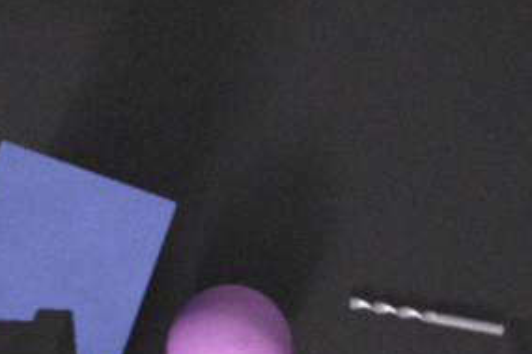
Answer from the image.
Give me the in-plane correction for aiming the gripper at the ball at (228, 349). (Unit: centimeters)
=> 1.4 cm left, then 5.3 cm down
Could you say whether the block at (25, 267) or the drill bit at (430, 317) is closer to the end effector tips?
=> the block
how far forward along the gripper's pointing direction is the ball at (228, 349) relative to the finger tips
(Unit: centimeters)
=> 6.8 cm
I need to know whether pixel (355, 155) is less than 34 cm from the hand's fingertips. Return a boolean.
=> true
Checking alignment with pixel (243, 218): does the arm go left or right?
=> left
